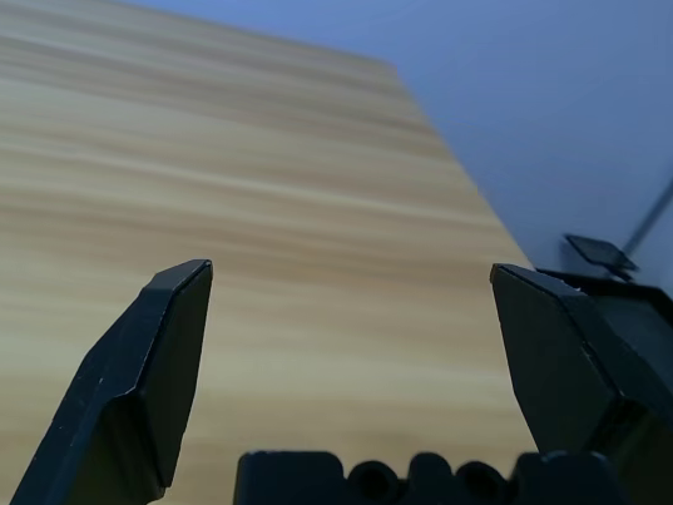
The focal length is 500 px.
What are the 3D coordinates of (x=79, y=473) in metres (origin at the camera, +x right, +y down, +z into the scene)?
(-0.036, 0.031, 0.066)

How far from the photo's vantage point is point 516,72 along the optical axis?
119.4 centimetres

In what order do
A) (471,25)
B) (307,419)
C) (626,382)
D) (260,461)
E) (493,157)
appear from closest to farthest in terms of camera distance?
(260,461), (626,382), (307,419), (471,25), (493,157)

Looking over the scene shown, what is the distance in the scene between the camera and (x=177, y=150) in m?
0.465

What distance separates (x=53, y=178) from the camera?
383 millimetres

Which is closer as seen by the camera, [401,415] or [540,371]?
[540,371]

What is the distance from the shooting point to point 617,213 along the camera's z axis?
152.8 centimetres

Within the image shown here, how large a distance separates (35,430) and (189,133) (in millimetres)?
355

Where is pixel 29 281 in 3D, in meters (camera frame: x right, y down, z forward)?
(-0.186, 0.017, 0.286)

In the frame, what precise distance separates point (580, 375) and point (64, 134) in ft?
1.583

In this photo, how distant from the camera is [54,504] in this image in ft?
0.199

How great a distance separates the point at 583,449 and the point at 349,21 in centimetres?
108.1

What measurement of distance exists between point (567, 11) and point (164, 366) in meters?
1.315

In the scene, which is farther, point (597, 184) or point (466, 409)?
point (597, 184)

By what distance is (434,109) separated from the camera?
1.193 metres

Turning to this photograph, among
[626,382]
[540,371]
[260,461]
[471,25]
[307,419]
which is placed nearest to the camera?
[260,461]

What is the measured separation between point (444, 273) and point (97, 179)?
0.291 metres

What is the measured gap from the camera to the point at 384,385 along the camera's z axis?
280 millimetres

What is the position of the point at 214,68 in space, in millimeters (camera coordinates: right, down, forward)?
(-180, -273, 718)

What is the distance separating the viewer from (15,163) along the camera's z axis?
389mm

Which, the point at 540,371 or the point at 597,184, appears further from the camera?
the point at 597,184

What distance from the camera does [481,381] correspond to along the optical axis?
298mm

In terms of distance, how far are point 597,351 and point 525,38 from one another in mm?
1241
